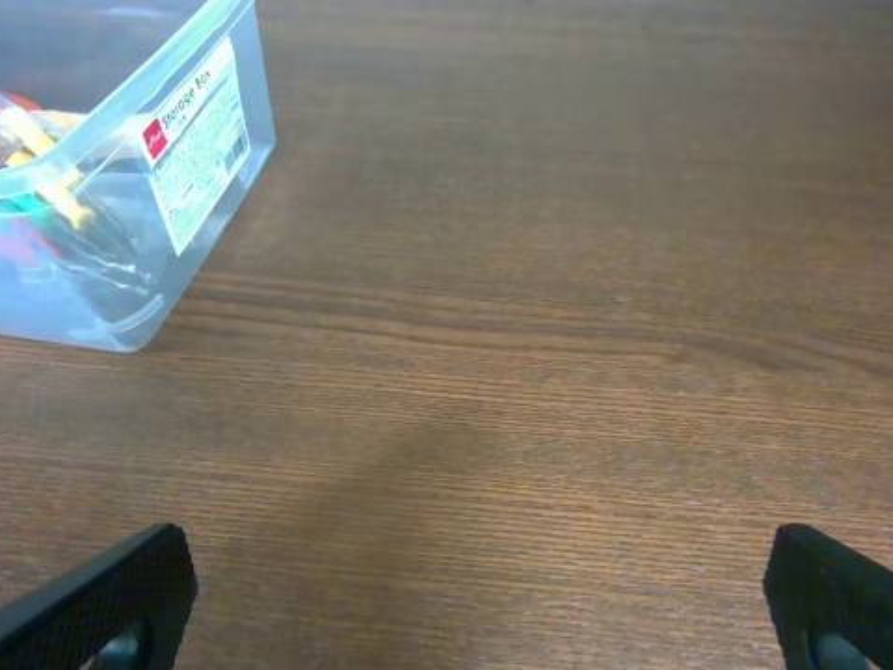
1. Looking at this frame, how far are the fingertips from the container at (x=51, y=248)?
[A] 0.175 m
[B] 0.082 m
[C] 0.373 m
[A]
